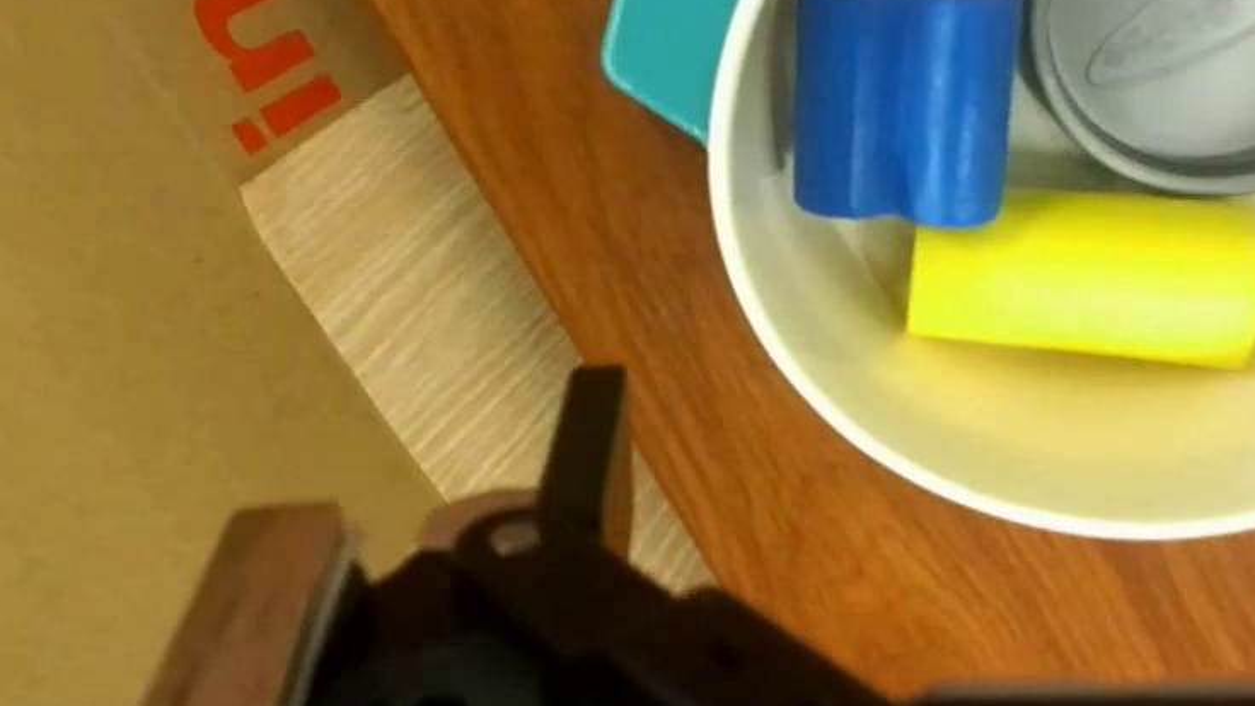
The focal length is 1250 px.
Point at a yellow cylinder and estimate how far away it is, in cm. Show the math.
Pixel: (1102, 271)
Opposite edges: (1081, 349), (1098, 195)
Apparent size = √((1098 − 1081)² + (349 − 195)²) = 155 px
True size ≈ 2.8 cm
Depth = focal length × true size / apparent size = 1250 × 2.8 / 155 = 22.6 cm
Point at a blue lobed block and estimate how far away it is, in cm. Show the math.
Pixel: (906, 12)
Opposite edges: (795, 83), (1010, 91)
Apparent size = √((1010 − 795)² + (91 − 83)²) = 215 px
True size ≈ 3.5 cm
Depth = focal length × true size / apparent size = 1250 × 3.5 / 215 = 20.3 cm
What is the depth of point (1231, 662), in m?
0.287
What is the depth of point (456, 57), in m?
0.260
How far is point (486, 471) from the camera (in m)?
0.286
